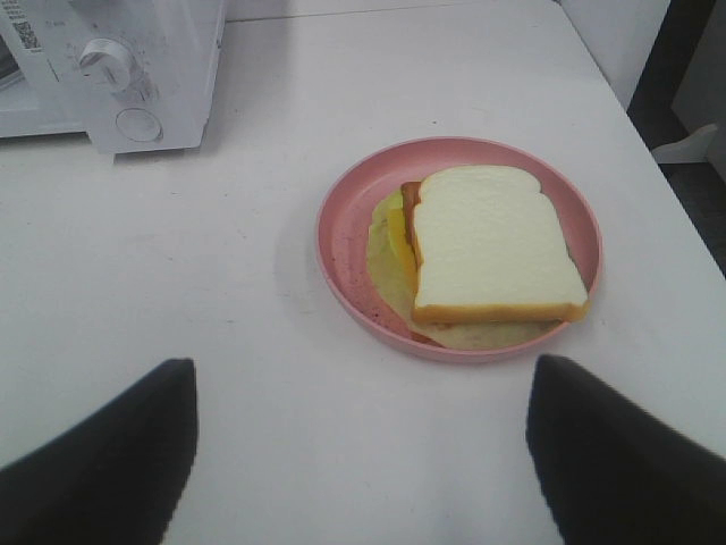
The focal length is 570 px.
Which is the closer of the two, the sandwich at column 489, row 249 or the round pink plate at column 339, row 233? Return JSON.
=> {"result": "sandwich"}
